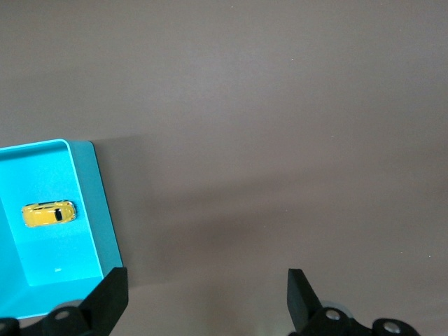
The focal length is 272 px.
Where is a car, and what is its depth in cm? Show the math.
Position in the image: (49, 215)
Opposite edges: (47, 202), (50, 224)
Size in pixels = √((50 − 47)² + (224 − 202)²) = 22 px
True size ≈ 4.7 cm
Distance from the camera = focal length × true size / size in pixels = 272 × 4.7 / 22 = 58.1 cm
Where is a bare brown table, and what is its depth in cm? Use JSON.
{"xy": [280, 140], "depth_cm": 55.8}
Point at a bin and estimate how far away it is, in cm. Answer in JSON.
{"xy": [99, 210], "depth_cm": 53.7}
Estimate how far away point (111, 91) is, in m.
0.538
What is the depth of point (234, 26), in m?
0.516
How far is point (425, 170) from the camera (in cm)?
57.1
